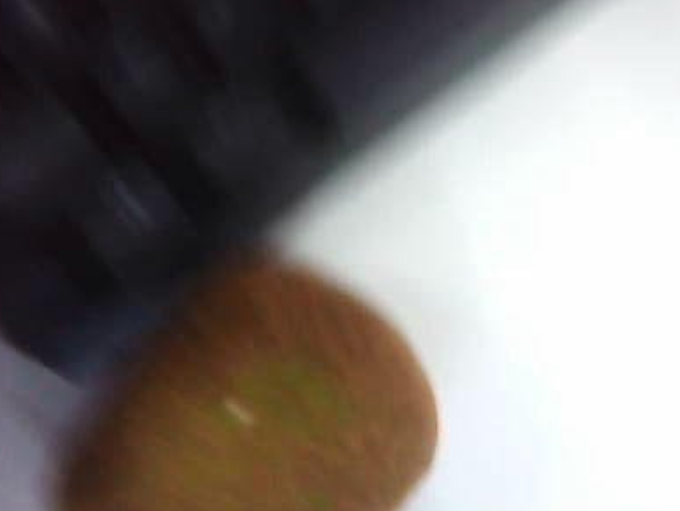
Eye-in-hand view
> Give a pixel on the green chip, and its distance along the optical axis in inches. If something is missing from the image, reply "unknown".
unknown
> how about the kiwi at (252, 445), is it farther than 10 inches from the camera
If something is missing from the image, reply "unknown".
no
